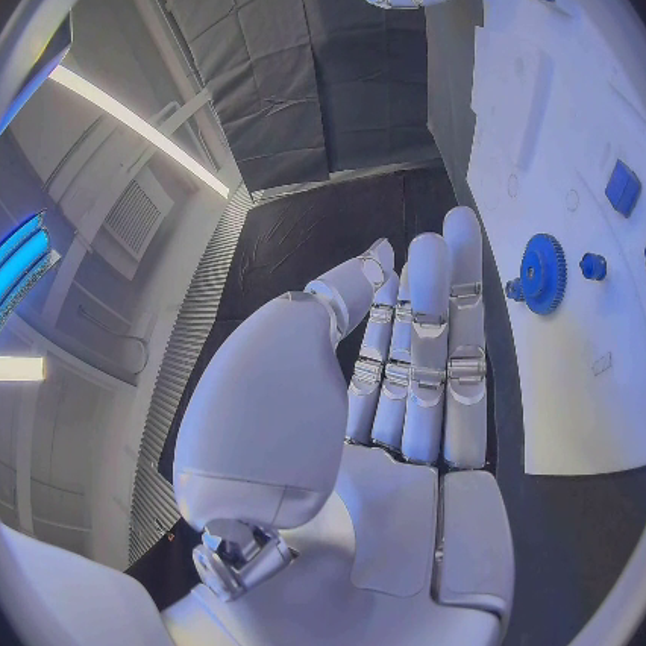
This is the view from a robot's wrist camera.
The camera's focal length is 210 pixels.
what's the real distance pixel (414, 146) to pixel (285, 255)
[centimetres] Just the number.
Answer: 87.9
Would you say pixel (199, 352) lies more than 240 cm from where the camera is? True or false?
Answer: false
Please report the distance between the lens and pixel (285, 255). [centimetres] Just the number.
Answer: 103.0
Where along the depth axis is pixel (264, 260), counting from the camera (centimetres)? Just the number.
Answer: 107.2
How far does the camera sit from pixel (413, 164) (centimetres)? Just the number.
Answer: 101.9
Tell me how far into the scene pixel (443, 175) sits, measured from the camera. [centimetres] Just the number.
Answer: 90.6
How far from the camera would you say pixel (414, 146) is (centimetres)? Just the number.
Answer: 93.6
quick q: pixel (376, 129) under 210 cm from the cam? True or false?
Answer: true
